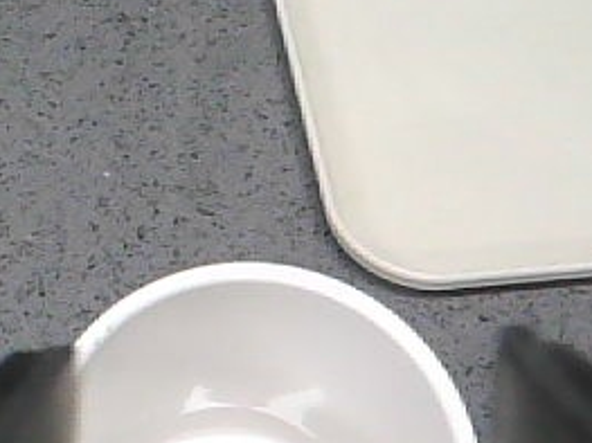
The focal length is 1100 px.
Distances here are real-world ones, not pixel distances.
The vector from point x=70, y=241 to point x=257, y=336 has a length of 0.10 m.
In camera coordinates, point x=70, y=241 has a depth of 0.36 m.
From the look of it, point x=95, y=10 is 0.42 m from the camera.
The camera sees point x=467, y=252 at a depth of 0.38 m.
